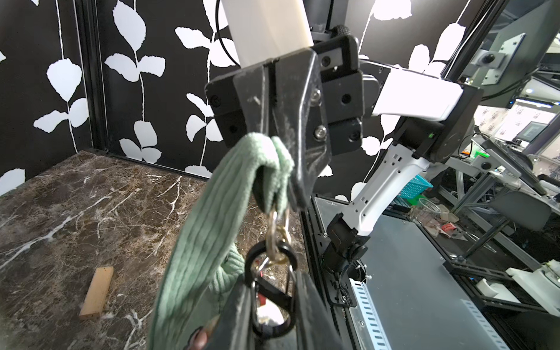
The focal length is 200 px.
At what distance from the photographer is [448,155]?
344 mm

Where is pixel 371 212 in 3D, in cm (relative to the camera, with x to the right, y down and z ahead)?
(19.0, 7.3, 42.1)

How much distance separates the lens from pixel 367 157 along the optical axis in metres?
0.753

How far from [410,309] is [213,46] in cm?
84.0

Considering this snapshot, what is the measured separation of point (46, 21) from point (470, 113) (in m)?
0.852

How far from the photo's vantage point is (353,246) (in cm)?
45.8

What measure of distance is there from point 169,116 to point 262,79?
0.658 metres

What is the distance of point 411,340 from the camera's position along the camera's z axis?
454mm

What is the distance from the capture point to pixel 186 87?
597mm

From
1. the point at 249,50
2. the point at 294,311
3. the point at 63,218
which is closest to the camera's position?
the point at 294,311

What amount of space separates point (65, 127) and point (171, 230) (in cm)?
41.7

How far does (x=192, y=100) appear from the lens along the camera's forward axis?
2.019 feet

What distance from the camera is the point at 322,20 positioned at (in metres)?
0.171

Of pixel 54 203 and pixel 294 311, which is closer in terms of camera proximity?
pixel 294 311

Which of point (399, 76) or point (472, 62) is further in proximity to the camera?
point (472, 62)

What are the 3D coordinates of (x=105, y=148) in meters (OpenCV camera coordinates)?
(-0.601, -0.086, 0.662)

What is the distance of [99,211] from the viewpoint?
44.8 cm

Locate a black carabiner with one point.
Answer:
(272, 292)
